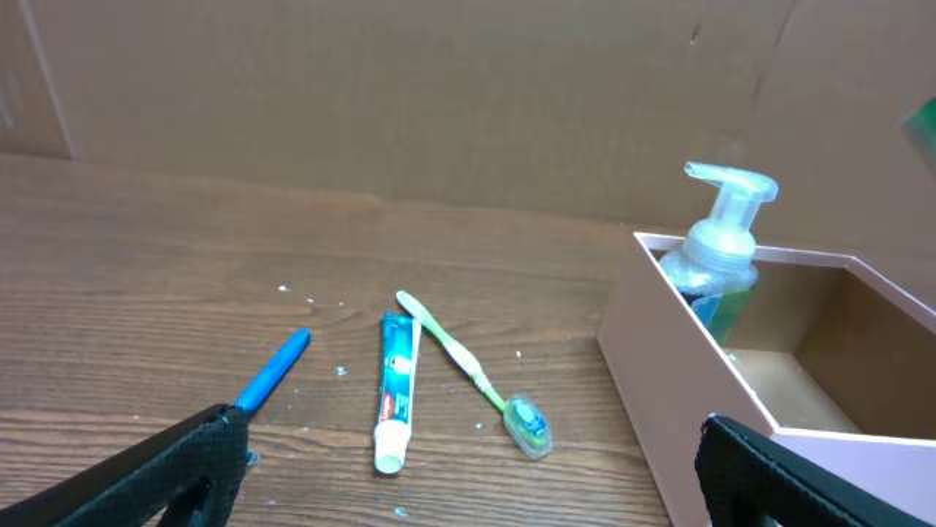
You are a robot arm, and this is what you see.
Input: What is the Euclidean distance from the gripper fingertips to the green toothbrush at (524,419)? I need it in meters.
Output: 0.215 m.
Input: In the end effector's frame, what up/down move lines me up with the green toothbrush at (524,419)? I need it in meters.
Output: 0.146 m down.
